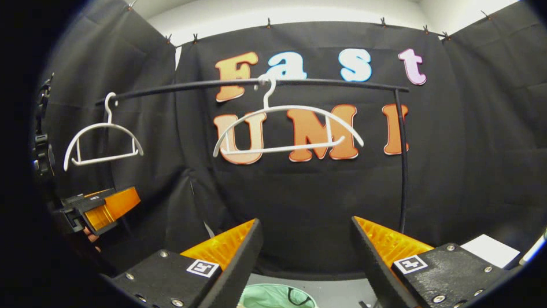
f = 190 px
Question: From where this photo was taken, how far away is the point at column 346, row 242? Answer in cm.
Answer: 94.6 cm

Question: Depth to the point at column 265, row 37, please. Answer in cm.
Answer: 100.1 cm

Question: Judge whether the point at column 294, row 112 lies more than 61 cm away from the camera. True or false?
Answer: true

